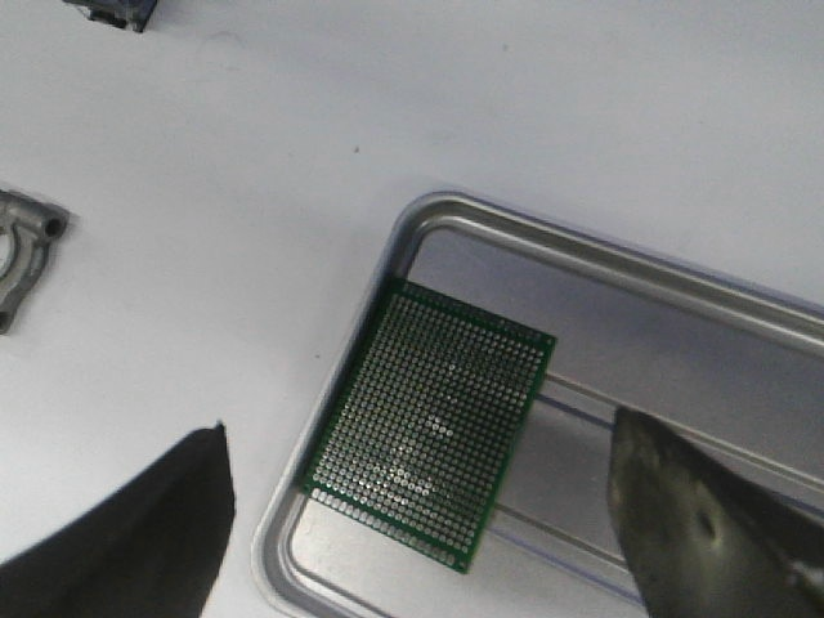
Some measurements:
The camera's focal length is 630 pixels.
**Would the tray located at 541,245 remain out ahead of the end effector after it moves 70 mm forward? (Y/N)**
Y

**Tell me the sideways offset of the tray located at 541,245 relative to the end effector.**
Measured sideways from the fingers, the position of the tray located at 541,245 is 4.2 cm to the right.

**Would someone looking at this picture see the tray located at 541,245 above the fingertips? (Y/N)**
Y.

